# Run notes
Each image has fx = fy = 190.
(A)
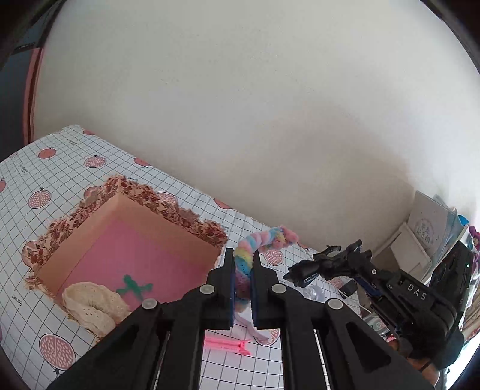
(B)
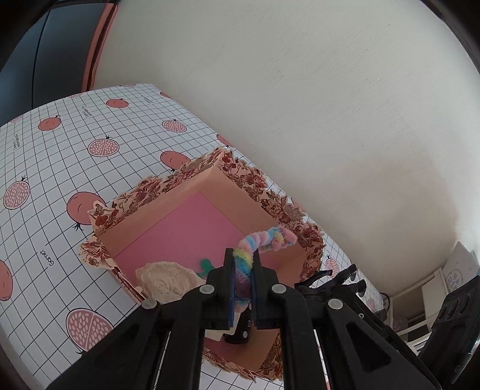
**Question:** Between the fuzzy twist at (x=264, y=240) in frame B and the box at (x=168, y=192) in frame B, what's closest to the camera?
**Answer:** the fuzzy twist

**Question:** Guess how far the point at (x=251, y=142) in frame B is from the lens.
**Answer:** approx. 56cm

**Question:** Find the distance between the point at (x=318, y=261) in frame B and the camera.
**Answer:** approx. 24cm

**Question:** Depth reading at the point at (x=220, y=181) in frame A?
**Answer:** approx. 58cm

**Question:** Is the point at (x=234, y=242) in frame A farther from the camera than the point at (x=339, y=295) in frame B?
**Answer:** yes

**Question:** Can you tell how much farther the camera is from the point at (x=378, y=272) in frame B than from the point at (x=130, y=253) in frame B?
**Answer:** approx. 32cm

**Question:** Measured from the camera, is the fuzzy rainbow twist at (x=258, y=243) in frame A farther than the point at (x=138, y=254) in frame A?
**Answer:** no

